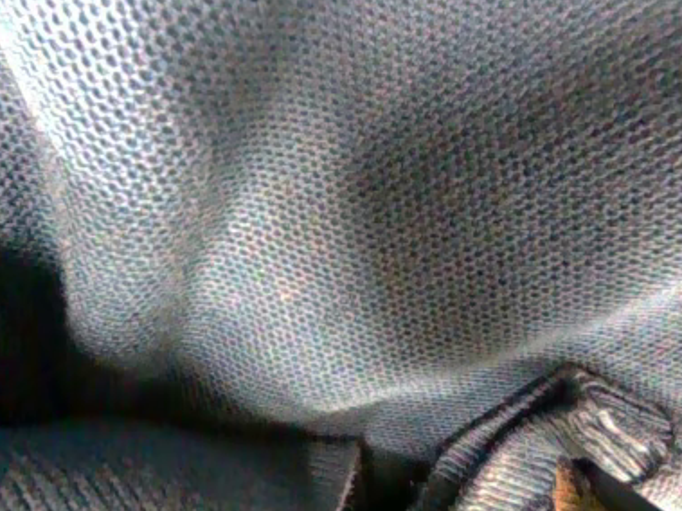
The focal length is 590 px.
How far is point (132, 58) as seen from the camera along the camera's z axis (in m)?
0.065

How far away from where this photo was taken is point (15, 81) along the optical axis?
7.0cm

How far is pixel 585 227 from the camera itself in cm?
8.0

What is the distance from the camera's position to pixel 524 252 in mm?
82

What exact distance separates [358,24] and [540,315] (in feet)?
0.160

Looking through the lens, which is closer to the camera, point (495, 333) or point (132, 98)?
point (132, 98)

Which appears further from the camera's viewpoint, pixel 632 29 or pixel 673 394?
pixel 673 394

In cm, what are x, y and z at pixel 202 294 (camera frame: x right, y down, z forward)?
(-2.0, 0.6, 8.5)

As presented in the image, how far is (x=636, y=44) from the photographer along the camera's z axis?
0.231 ft

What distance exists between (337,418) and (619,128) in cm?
6.2

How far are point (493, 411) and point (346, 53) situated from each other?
6.5 cm

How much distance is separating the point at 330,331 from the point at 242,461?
0.082 feet

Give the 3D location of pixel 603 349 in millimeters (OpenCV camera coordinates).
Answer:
(43, 15, 93)

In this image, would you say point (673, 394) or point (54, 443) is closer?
point (54, 443)

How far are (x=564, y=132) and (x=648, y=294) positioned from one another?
0.099ft

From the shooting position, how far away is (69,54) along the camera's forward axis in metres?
0.066

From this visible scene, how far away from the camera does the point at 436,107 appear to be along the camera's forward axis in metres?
0.074

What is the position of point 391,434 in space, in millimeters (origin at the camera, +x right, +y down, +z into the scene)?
(9, 32, 102)

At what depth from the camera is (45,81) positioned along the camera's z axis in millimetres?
68

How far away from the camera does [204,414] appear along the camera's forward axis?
0.311 ft

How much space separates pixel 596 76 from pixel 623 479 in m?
0.074
